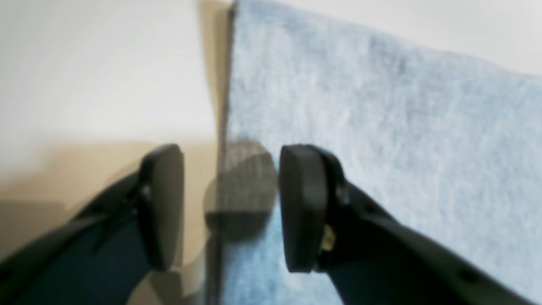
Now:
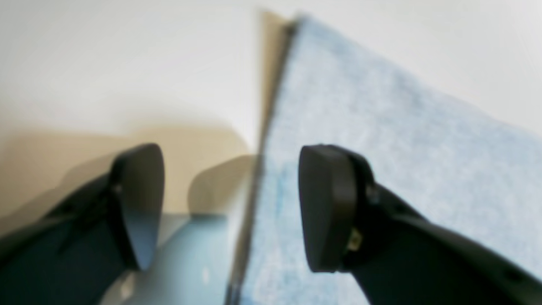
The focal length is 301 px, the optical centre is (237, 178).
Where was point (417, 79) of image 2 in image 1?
[402, 41]
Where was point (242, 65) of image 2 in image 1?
[185, 61]
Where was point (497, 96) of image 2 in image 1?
[513, 44]
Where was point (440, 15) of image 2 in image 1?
out of view
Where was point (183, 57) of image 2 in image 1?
[118, 65]
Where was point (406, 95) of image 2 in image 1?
[391, 62]
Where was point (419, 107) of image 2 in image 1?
[410, 72]
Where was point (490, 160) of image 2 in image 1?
[517, 122]
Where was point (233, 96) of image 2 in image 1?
[179, 96]
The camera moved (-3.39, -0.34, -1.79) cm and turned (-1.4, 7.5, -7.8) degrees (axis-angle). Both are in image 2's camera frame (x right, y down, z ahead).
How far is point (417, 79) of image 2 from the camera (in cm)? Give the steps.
Match in image 1: (402, 41)
Lens distortion: small
With the camera's turn undone = (402, 41) rotated by (1.4, -7.5, 7.8) degrees = (372, 61)
Disparity in x = 372 - 417 = -45 px
Pixels from centre = 372 - 237 = 135 px
Depth = (focal length × move right - pixels from centre × move ahead) / disparity = (301 × (-3.39) - 135 × (-1.79)) / (-45) = (-1020.39 - (-241.65)) / (-45) = -778.74 / (-45) = 17.3 cm
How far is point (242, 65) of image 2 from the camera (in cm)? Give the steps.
Match in image 1: (185, 61)
Lens distortion: small
With the camera's turn undone = (185, 61) rotated by (1.4, -7.5, 7.8) degrees = (160, 40)
Disparity in x = 160 - 242 = -82 px
Pixels from centre = 160 - 237 = -77 px
Depth = (focal length × move right - pixels from centre × move ahead) / disparity = (301 × (-3.39) - (-77) × (-1.79)) / (-82) = (-1020.39 - 137.83) / (-82) = -1158.22 / (-82) = 14.1 cm
